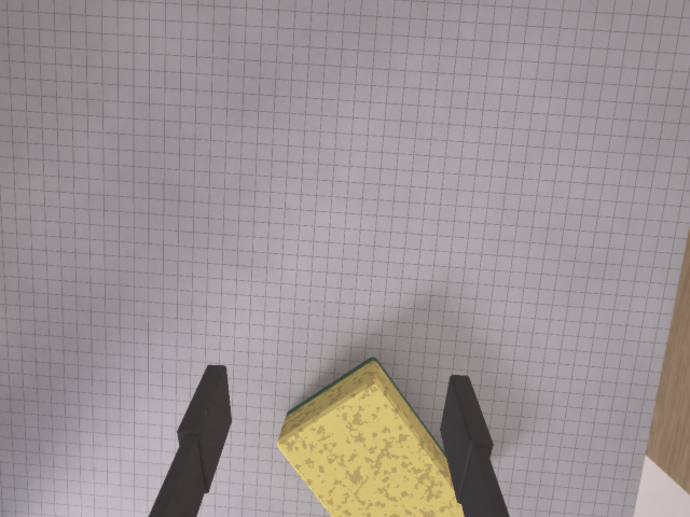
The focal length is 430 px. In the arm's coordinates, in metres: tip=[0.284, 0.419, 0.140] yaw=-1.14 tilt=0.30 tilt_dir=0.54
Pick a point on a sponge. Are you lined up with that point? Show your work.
Sponge: at (368, 450)
Where the gripper would land: (347, 305)
Offset right in the picture: about 0.015 m
Offset up in the picture: about -0.074 m
Picture right, in the arm's axes = (cos(yaw), sin(yaw)) = (cos(-1.14), sin(-1.14)) = (0.418, -0.909)
Picture up, in the arm's axes = (-sin(yaw), cos(yaw)) = (0.909, 0.418)
Move = offset right * picture right + offset up * picture up = 0.015 * (0.418, -0.909) + (-0.074) * (0.909, 0.418) = (-0.061, -0.045) m
Goal = tip + move = (0.284, 0.419) + (-0.061, -0.045) = (0.223, 0.374) m
Length of the move = sqrt((-0.061)^2 + (-0.045)^2) = 0.076 m
Lined up (within 0.02 m)? 0.076 >= 0.02, so no
